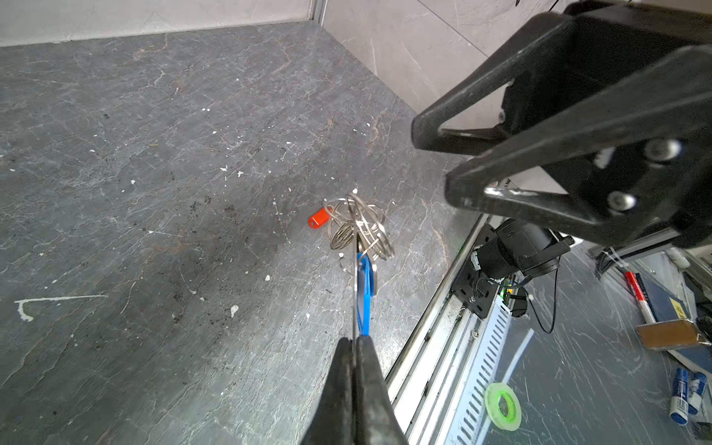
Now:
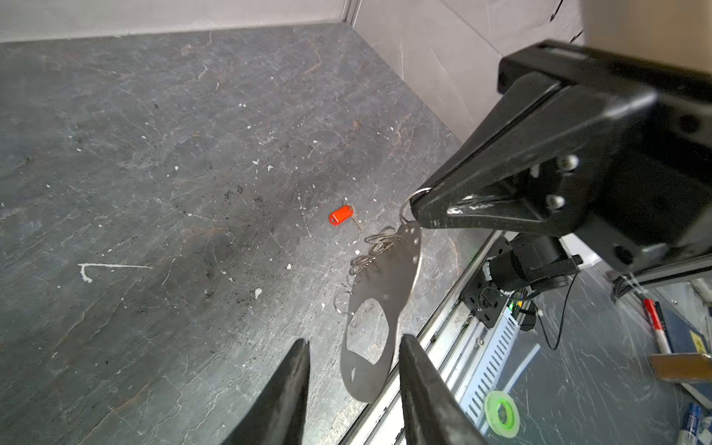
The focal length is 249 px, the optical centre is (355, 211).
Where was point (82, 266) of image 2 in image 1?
[20, 303]
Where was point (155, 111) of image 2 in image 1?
[105, 121]
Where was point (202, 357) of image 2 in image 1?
[173, 391]
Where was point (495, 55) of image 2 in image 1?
[465, 43]
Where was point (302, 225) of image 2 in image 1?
[279, 231]
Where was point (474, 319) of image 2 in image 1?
[467, 312]
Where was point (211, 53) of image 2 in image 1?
[168, 56]
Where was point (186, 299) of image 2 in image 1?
[151, 327]
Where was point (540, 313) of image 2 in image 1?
[530, 297]
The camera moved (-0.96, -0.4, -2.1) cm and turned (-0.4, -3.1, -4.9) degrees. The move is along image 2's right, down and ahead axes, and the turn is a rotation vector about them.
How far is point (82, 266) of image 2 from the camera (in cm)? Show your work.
Match in image 1: (20, 303)
Lens distortion: small
Corrected for the turn = (20, 303) rotated by (0.4, 3.1, 4.9) degrees = (50, 269)
Parallax in x = 50 − 82 = -32 px
Pixels from centre = 50 − 355 = -305 px
Depth = (focal length × move right − pixels from centre × move ahead) ÷ parallax = (249 × (-0.96) − (-305) × (-2.1)) ÷ (-32) = (-239.04 − 640.5) ÷ (-32) = -879.54 ÷ (-32) = 27.5 cm
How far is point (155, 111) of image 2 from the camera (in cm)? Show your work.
Match in image 1: (105, 121)
Lens distortion: small
Corrected for the turn = (105, 121) rotated by (0.4, 3.1, 4.9) degrees = (138, 104)
Parallax in x = 138 − 155 = -17 px
Pixels from centre = 138 − 355 = -217 px
Depth = (focal length × move right − pixels from centre × move ahead) ÷ parallax = (249 × (-0.96) − (-217) × (-2.1)) ÷ (-17) = (-239.04 − 455.7) ÷ (-17) = -694.74 ÷ (-17) = 40.9 cm
